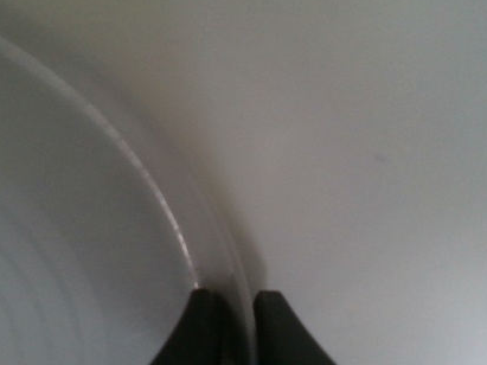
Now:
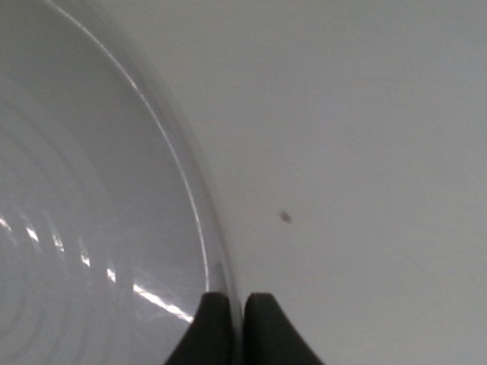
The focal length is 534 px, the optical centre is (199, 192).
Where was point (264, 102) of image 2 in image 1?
out of view
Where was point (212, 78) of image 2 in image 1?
out of view
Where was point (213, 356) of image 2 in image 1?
on the gripper
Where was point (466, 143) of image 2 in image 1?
out of view
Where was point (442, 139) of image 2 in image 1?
out of view
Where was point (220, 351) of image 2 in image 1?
on the gripper
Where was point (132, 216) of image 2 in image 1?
out of view
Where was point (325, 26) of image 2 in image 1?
out of view
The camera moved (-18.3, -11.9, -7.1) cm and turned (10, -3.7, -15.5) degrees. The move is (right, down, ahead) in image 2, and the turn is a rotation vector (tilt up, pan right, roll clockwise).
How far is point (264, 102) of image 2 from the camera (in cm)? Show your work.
In image 1: out of view, so can't triangulate
Depth ≈ 18.6 cm
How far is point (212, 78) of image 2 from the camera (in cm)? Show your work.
In image 1: out of view, so can't triangulate
Depth ≈ 18.8 cm
